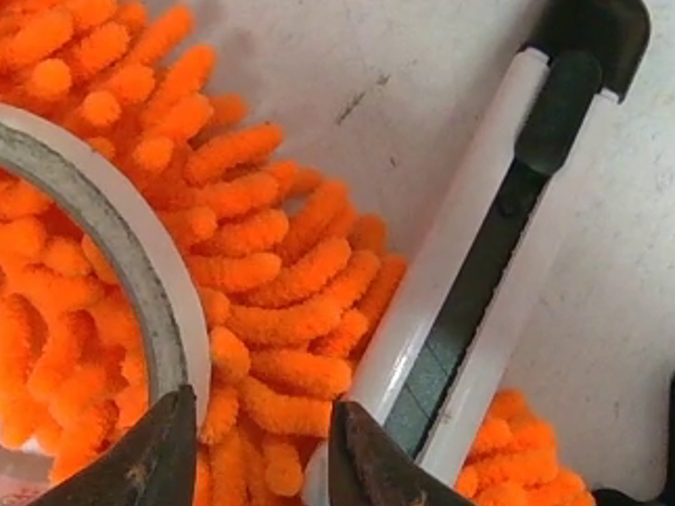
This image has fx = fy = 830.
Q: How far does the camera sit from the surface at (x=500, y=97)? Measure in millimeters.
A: The depth is 197 mm.
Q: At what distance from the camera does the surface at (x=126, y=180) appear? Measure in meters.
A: Close to 0.146 m.
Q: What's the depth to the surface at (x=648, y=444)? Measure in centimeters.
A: The surface at (x=648, y=444) sits about 21.2 cm away.
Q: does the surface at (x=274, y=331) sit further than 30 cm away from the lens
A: no
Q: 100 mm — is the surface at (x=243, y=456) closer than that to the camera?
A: no
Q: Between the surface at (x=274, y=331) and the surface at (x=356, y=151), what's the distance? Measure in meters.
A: Just about 0.063 m.
